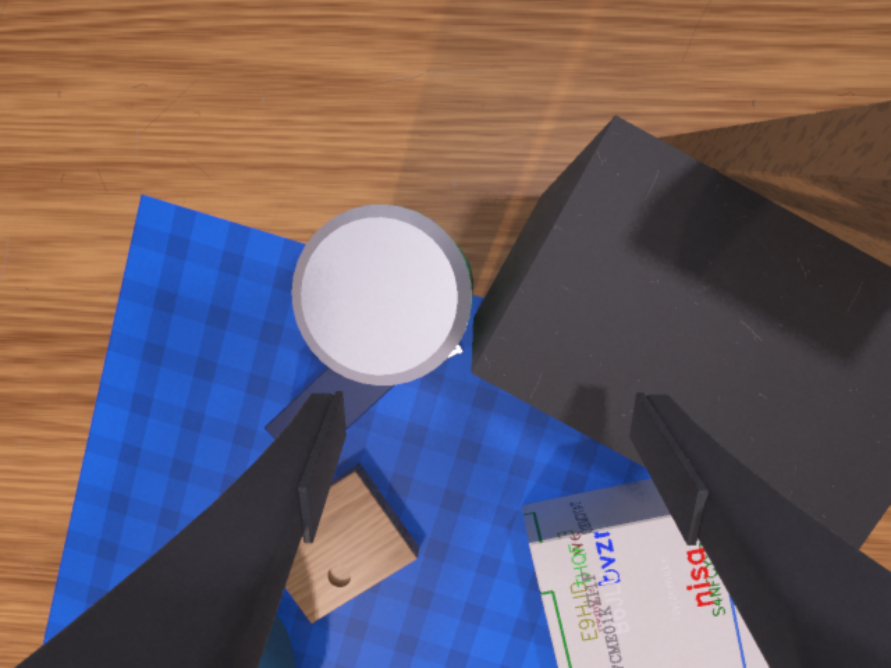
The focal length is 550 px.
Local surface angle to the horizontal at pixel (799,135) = 90 degrees
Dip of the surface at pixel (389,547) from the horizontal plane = 0 degrees
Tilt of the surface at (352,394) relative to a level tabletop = 0 degrees
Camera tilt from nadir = 8 degrees
